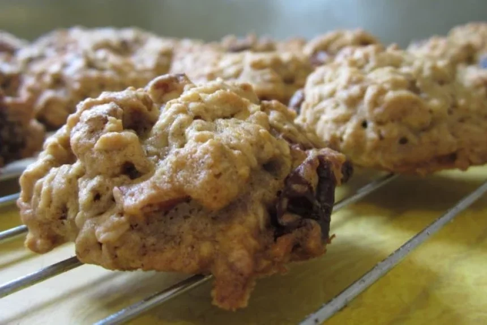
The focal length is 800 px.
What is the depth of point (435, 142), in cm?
18.7
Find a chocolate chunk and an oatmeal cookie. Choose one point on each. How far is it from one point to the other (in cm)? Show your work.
Chocolate chunk: pixel (306, 198), depth ~ 14.7 cm
Oatmeal cookie: pixel (185, 184), depth ~ 14.1 cm
Offset across the image ~ 2.2 cm
Depth offset = 14.7 - 14.1 = 0.6 cm
Distance = sqrt(offset across the image**2 + depth offset**2) = sqrt(2.2**2 + 0.6**2) = 2.3 cm
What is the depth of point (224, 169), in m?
0.142
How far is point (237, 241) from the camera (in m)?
0.140
